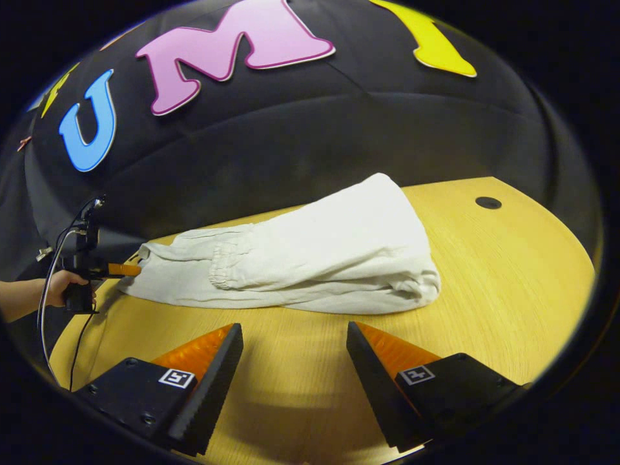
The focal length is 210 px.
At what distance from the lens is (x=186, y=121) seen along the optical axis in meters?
0.29

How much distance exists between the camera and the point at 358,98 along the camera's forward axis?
0.28m

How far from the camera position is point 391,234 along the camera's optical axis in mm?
207

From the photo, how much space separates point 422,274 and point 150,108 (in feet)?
1.81

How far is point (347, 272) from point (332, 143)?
0.27m

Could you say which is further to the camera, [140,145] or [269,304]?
[140,145]

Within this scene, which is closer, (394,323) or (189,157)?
(394,323)

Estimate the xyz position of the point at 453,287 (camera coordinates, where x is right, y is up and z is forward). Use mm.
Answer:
(151, -62, 170)

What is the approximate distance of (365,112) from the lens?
0.30 metres

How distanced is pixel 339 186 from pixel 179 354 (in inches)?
15.74

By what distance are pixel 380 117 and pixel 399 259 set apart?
294mm

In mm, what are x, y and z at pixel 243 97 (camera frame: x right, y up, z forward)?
(-109, 269, 276)

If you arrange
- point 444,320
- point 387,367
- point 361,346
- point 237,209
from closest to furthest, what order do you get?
point 387,367 → point 361,346 → point 444,320 → point 237,209

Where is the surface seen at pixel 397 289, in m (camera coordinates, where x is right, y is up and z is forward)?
(0.086, -0.062, 0.183)

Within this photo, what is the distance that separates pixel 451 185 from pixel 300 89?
1.210 feet

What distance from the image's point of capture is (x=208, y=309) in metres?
0.24

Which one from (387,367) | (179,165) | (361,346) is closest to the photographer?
(387,367)

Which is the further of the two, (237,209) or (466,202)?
(237,209)

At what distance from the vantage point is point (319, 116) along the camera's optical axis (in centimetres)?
30.8

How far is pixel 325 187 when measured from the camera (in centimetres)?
41.3

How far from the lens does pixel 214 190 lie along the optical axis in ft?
1.37

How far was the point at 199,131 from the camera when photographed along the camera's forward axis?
31.2 centimetres

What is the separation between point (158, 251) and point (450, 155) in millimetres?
729
